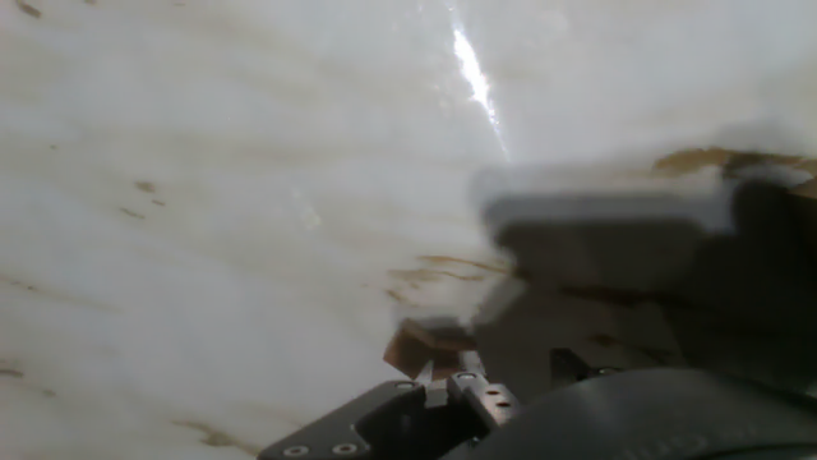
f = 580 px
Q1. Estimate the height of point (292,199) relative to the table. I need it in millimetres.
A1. 0 millimetres

